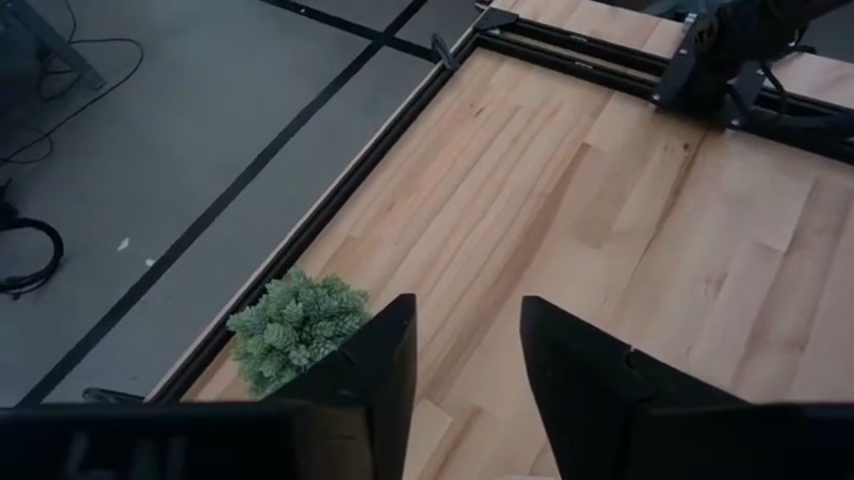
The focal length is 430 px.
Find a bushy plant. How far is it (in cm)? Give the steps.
Pixel: (307, 315)
Edge pixels: (238, 362), (346, 284)
Size in the image = sqrt((346 - 238)^2 + (362 - 284)^2) = 133 px
Real size ≈ 13.1 cm
Distance = focal length * real size / size in the image = 430 * 13.1 / 133 = 42.4 cm
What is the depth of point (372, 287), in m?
0.568
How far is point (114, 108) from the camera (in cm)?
217.4
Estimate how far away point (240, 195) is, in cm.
179.9
